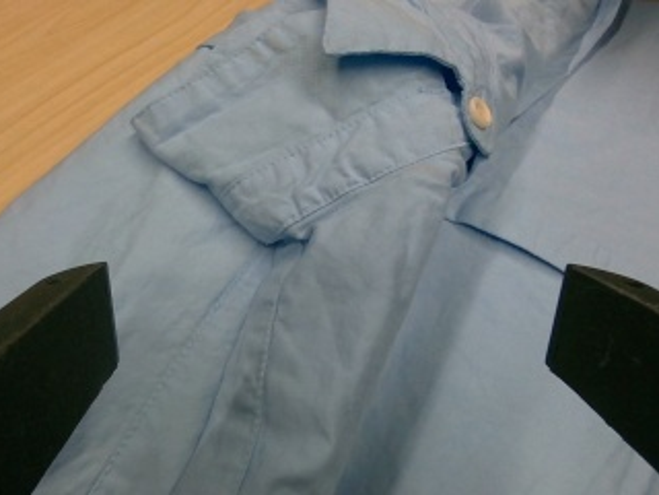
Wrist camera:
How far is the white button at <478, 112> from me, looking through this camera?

About 16.4 centimetres

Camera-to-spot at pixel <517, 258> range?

About 19.1 centimetres

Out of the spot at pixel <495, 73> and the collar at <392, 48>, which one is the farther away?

The spot at pixel <495, 73>

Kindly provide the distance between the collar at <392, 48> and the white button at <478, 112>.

About 3.8 centimetres

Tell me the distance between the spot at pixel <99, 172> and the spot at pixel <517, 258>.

About 17.0 centimetres

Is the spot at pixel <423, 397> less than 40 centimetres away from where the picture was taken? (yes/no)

Yes

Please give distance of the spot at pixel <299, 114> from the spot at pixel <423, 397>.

About 11.0 centimetres

